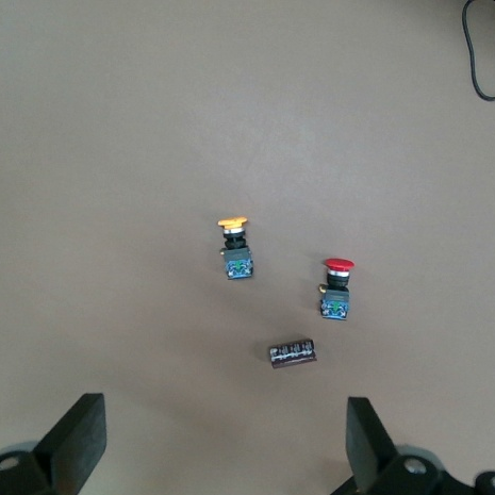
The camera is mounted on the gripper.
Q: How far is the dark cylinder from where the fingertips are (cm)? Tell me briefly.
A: Distance from the fingertips to the dark cylinder: 41.0 cm.
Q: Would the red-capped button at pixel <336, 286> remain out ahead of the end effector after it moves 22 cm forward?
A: yes
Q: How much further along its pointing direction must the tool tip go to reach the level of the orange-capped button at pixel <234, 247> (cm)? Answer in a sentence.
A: In the pointing direction, the distance still to close between the jaws and the orange-capped button at pixel <234, 247> is 39.3 cm.
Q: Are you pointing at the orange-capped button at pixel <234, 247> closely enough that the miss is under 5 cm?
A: yes
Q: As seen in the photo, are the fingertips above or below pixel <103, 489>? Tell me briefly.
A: In the photo, the fingertips are above pixel <103, 489>.
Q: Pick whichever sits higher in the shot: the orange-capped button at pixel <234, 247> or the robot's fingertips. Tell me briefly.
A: The orange-capped button at pixel <234, 247> is higher in the shot.
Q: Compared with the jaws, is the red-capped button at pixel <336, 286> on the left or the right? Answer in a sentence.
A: To grasp the red-capped button at pixel <336, 286>, the jaws have to slide right.
